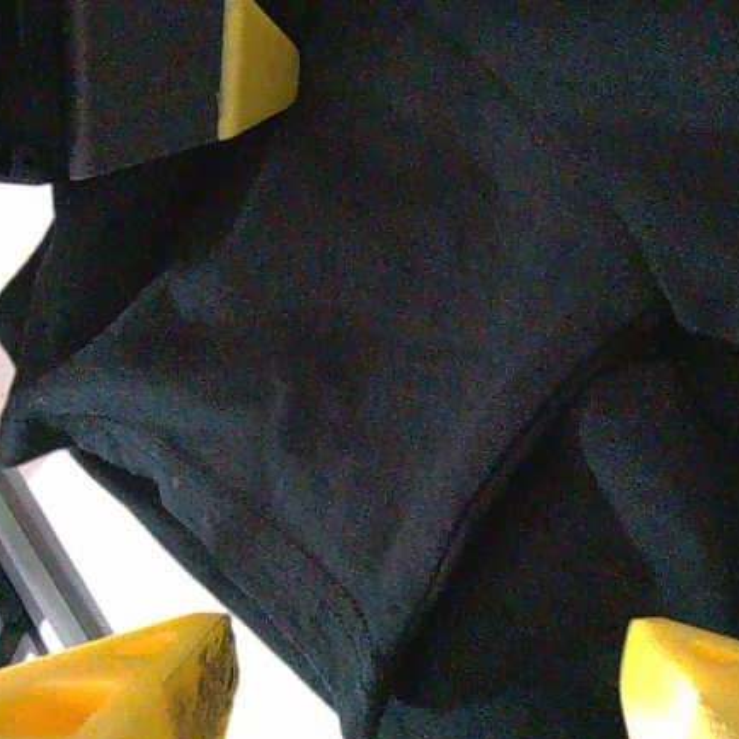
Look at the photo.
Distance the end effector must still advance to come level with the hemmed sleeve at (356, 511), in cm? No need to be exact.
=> 7 cm
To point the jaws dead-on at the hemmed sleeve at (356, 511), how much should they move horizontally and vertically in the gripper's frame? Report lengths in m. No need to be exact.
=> Left by 0.02 m and down by 0.03 m
